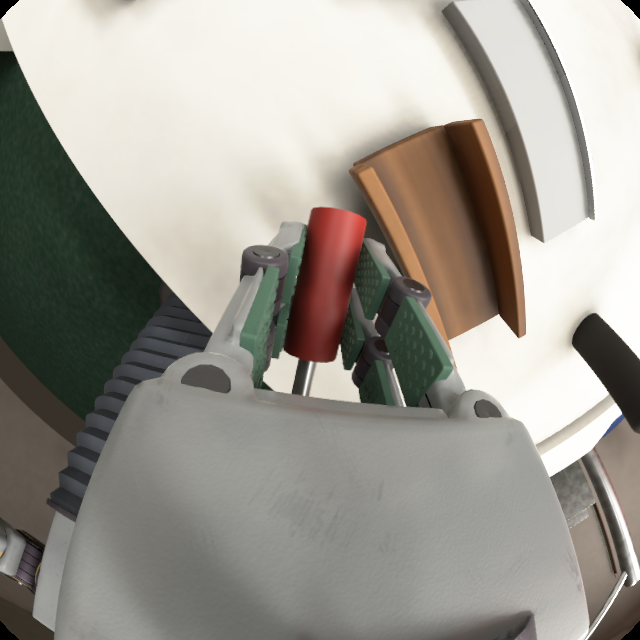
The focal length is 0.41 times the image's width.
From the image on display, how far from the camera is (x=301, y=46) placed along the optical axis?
113 mm

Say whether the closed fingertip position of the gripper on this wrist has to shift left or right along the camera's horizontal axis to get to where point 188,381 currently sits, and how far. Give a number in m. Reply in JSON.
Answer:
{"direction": "left", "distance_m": 0.022}

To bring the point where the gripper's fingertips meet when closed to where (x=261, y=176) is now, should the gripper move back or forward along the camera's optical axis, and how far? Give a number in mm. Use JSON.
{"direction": "forward", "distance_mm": 44}

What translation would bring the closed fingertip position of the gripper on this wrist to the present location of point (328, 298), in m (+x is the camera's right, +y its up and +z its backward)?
(0.002, -0.006, 0.012)

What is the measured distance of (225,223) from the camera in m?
0.192

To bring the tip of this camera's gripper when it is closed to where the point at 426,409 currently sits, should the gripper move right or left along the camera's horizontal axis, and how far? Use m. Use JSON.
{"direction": "right", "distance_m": 0.021}

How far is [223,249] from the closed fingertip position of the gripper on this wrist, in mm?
120

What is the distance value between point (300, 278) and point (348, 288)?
23 millimetres

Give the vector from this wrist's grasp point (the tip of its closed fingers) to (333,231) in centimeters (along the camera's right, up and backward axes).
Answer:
(0.4, 2.4, 1.7)

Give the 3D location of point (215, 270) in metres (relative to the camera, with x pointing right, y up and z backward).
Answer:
(-0.091, 0.043, -0.216)

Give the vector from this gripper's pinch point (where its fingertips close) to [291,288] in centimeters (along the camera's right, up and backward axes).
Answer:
(-1.2, -0.3, 3.2)

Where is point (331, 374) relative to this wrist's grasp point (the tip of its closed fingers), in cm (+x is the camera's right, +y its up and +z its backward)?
(1.1, -7.6, -16.4)

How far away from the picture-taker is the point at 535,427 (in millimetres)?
435

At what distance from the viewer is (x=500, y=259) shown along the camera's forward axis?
16.2cm

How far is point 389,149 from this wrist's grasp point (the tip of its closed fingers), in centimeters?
10.5

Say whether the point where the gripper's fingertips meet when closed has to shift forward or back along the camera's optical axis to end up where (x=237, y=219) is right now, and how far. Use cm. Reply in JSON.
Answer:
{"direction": "forward", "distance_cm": 6.3}

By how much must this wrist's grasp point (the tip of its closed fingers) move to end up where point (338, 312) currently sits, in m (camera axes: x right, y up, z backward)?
(0.007, -0.012, 0.008)

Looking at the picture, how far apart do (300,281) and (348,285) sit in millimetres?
22

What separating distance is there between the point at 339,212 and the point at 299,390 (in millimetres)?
89

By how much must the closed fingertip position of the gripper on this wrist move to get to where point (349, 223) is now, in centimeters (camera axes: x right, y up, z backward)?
(1.1, 2.8, 1.7)
